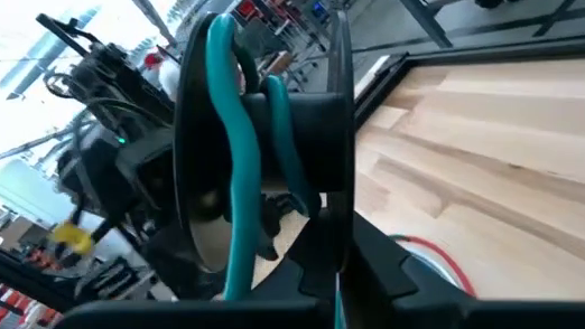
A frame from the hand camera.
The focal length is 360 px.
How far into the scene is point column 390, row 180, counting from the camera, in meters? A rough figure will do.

0.50 meters

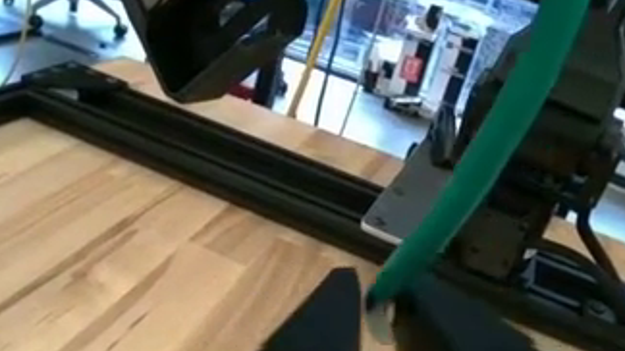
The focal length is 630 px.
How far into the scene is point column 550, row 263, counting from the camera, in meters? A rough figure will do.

0.44 meters

